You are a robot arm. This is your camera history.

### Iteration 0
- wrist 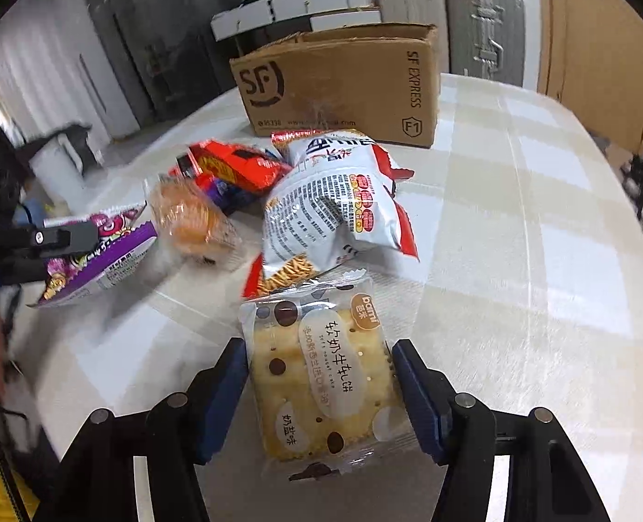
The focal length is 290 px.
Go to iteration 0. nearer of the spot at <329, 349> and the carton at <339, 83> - the spot at <329, 349>

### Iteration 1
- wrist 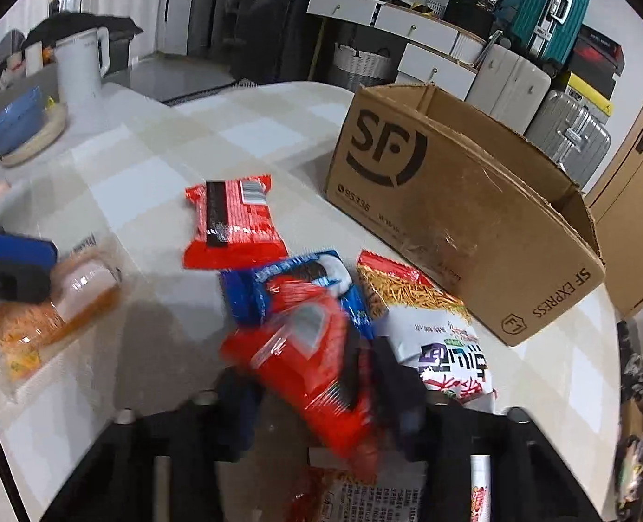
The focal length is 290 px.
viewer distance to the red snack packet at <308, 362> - 3.4 inches

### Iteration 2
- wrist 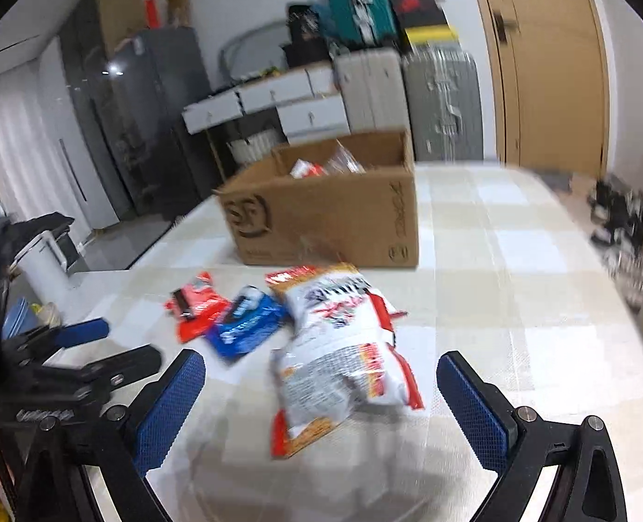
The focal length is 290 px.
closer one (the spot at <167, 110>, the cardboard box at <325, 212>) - the cardboard box at <325, 212>
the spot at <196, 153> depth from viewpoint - 73.2 inches
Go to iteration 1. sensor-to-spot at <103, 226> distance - 6.9 inches
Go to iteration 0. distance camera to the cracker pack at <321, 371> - 4.2 inches

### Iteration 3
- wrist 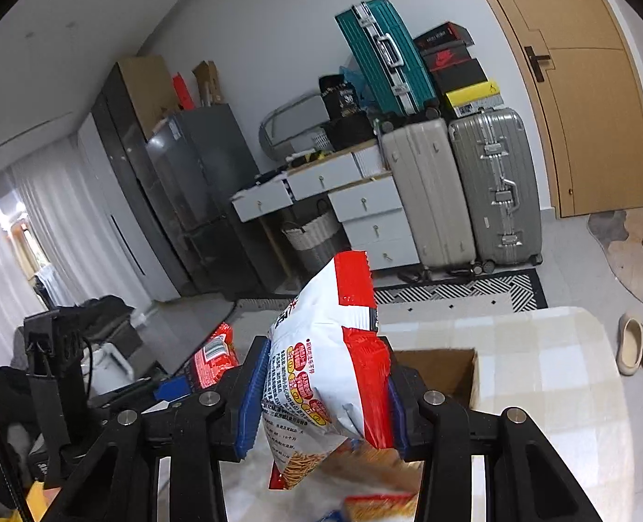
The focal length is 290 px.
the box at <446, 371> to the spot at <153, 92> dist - 117.1 inches
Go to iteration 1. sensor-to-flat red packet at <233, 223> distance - 6.8 inches
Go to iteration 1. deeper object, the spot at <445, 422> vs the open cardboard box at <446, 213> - the open cardboard box at <446, 213>
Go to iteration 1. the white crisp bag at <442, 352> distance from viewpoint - 4.9 inches
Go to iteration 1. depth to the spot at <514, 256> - 6.3 inches
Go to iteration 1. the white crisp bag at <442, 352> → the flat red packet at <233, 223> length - 5.6 inches
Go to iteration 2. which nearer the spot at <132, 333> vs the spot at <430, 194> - the spot at <132, 333>
